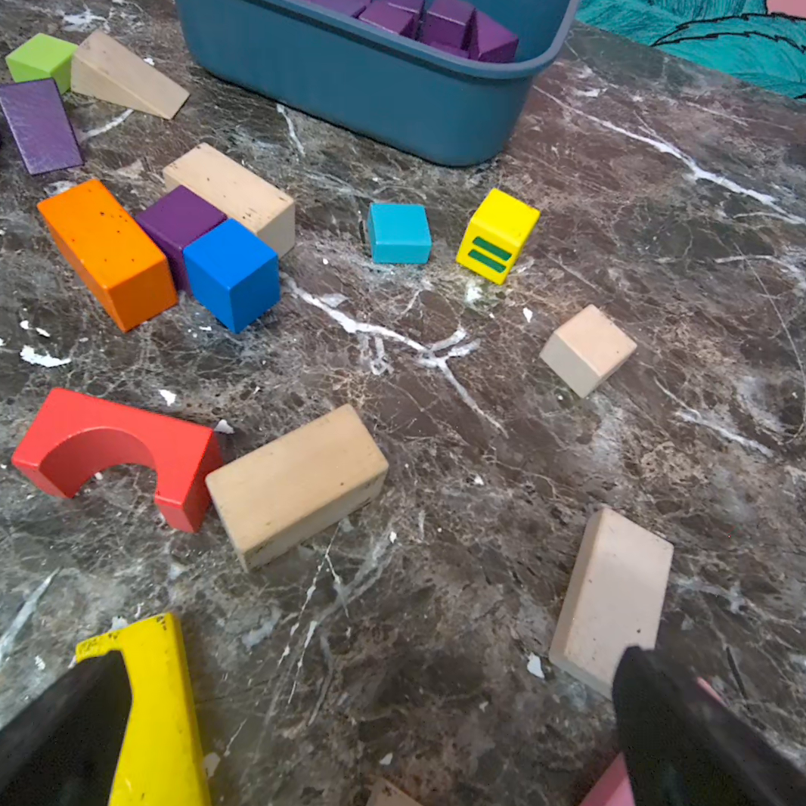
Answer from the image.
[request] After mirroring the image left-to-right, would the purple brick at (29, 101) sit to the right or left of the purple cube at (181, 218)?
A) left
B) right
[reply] B) right
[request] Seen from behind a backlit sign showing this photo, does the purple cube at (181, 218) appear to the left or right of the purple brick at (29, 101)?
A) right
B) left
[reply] B) left
